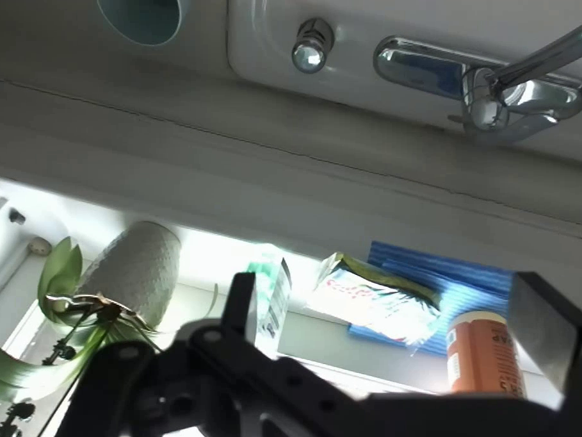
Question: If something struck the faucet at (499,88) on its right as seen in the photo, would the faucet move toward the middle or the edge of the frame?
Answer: the middle

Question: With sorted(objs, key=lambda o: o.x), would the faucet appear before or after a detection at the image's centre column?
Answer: after

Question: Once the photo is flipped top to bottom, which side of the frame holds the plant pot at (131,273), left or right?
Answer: left

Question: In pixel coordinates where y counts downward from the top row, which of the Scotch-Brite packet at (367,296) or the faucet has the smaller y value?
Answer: the faucet

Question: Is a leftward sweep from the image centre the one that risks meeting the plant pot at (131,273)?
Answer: yes

